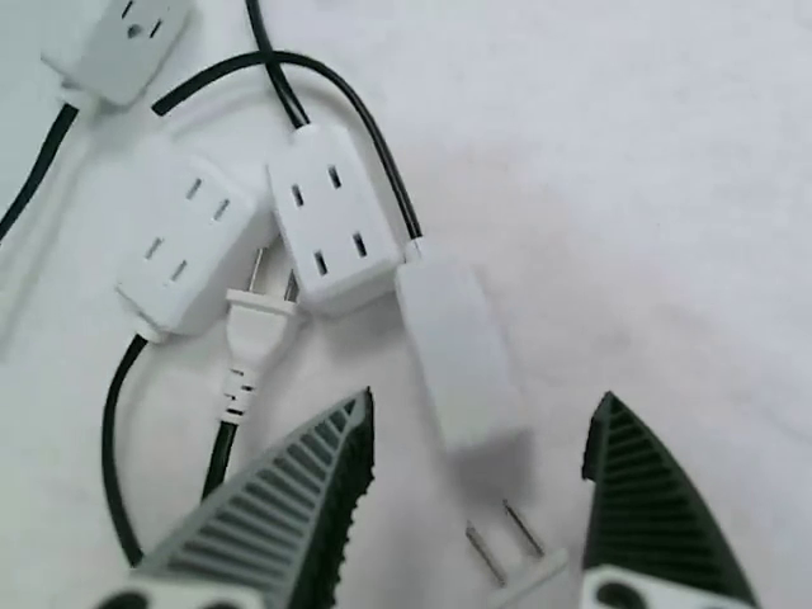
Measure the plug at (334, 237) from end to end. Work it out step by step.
Real span ≈ 4.7 cm
Edge pixels: (292, 137), (363, 304)
Span in the image = √((363 - 292)² + (304 - 137)²) = 181 px
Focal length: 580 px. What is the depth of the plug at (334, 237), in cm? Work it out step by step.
Distance = focal length × real span / span in the image = 580 × 4.7 / 181 = 15.1 cm
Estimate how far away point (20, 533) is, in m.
0.178
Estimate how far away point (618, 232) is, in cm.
13.7
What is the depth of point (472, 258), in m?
0.152
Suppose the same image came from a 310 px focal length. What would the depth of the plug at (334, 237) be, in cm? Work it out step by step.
Distance = focal length × real span / span in the image = 310 × 4.7 / 181 = 8.0 cm
